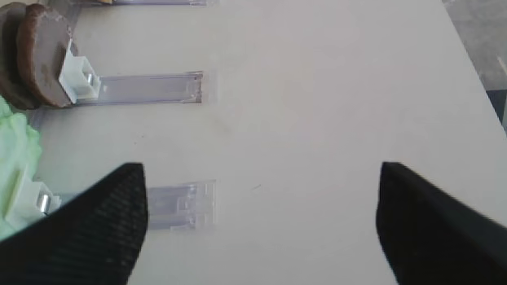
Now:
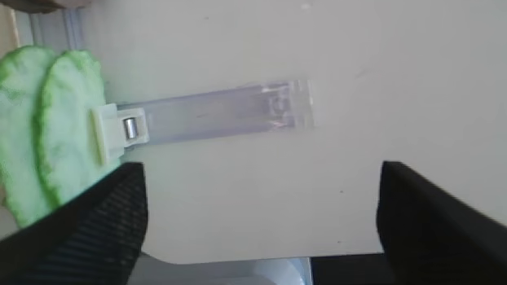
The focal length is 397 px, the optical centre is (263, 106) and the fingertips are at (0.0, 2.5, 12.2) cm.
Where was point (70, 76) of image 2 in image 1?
[19, 129]
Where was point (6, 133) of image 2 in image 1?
out of view
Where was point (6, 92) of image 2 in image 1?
out of view
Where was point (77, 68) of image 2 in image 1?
[25, 130]
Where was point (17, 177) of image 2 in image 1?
out of view
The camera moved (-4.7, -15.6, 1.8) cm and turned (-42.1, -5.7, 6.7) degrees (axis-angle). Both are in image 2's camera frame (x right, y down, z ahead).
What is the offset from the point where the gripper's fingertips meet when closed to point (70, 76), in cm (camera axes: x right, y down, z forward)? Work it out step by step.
In image 1: (19, 129)
Lens distortion: small
Without the rotation = (19, 129) rotated by (42.1, 5.7, -6.7) degrees = (8, -166)
Shift in y = -166 - 76 = -242 px
Pixels from centre = -166 - 106 = -272 px
Depth = (focal length × move down - pixels from centre × move ahead) / shift = (397 × (-15.6) - (-272) × 1.8) / (-242) = (-6193.2 - (-489.6)) / (-242) = -5703.6 / (-242) = 23.6 cm
Right of the camera ≈ -11.3 cm
Down from the camera ≈ -1.7 cm
Offset = (right, down, depth) - fingertips = (-11.3, -1.7, 23.6) - (0.0, 2.5, 12.2) = (-11.3, -4.2, 11.4) cm
Between the fingers? no
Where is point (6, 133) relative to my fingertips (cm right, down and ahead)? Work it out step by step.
In image 1: out of view, so can't triangulate
Depth by eye ≈ 18.3 cm
Right of the camera ≈ -11.7 cm
Down from the camera ≈ 1.2 cm
Offset = (right, down, depth) - fingertips = (-11.7, 1.2, 18.3) - (0.0, 2.5, 12.2) = (-11.7, -1.3, 6.1) cm
Between the fingers? no
